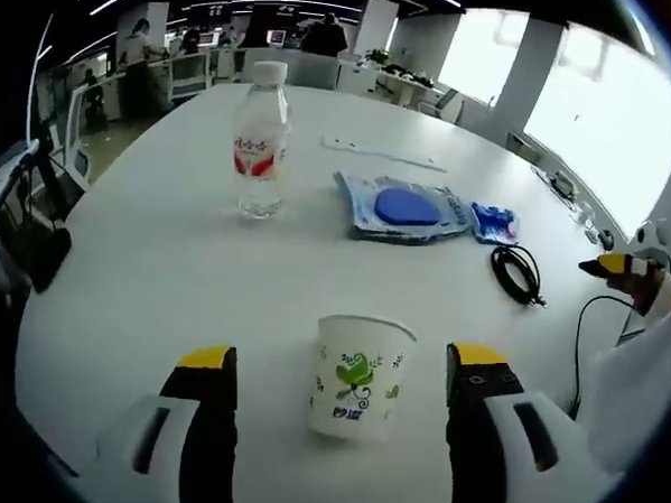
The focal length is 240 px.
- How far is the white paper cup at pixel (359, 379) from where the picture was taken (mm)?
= 124
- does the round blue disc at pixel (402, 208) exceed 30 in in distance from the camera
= no
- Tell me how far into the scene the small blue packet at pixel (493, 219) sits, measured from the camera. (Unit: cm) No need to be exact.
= 36
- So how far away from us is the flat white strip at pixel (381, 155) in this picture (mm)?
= 453
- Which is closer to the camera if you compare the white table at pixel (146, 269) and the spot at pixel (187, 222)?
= white table at pixel (146, 269)
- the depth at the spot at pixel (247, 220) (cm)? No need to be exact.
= 26
